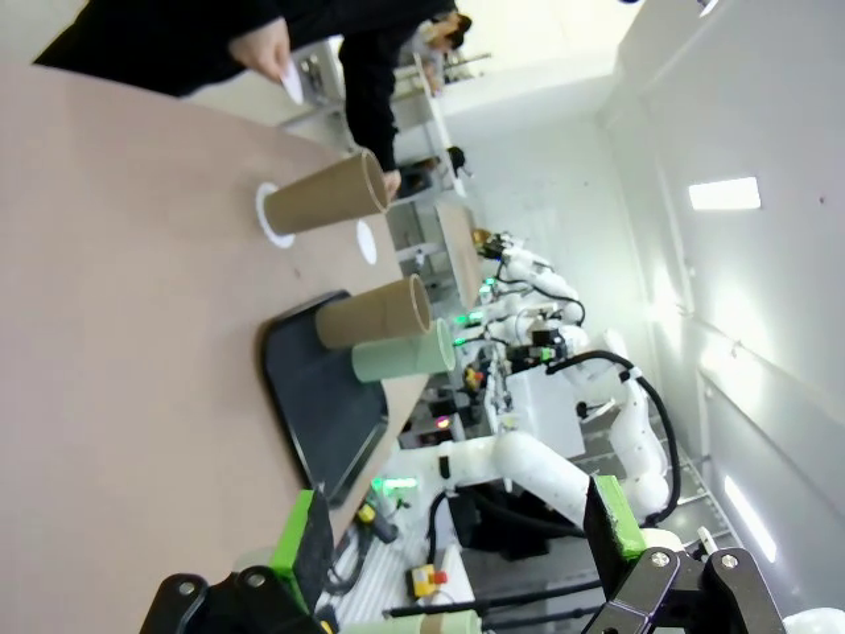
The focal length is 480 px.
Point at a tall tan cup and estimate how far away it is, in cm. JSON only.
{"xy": [345, 192], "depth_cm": 59.1}
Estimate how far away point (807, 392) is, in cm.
208.3
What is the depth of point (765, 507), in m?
2.698
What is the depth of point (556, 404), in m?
2.676
